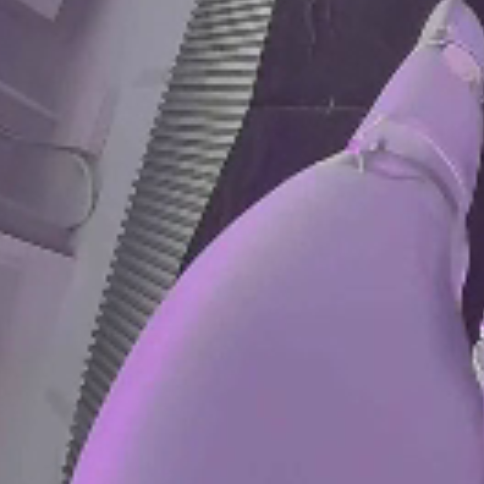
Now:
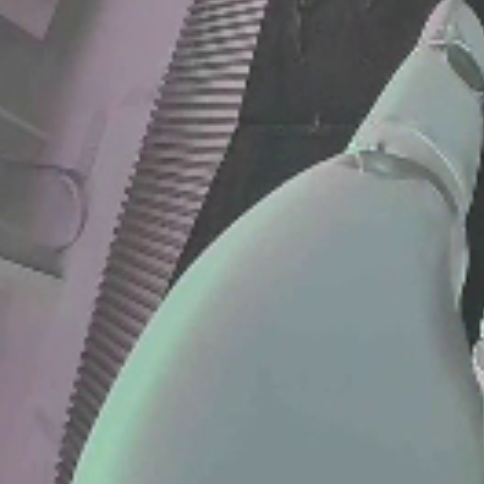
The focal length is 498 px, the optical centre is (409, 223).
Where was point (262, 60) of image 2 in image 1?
[274, 42]
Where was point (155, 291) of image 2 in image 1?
[166, 271]
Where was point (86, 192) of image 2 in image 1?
[97, 172]
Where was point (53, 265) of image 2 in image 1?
[64, 244]
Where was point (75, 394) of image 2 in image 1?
[86, 371]
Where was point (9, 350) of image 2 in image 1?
[20, 328]
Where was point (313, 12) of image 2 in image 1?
out of view
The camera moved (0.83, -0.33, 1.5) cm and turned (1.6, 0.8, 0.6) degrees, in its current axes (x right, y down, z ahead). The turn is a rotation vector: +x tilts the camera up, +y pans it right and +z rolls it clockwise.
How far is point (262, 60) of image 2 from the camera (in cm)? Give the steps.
Same point in image 1: (274, 42)
Lens distortion: too large to triangulate
Depth by eye ≈ 120.0 cm
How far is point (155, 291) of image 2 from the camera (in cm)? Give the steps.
Same point in image 1: (166, 271)
Lens distortion: too large to triangulate
Depth by eye ≈ 120.0 cm
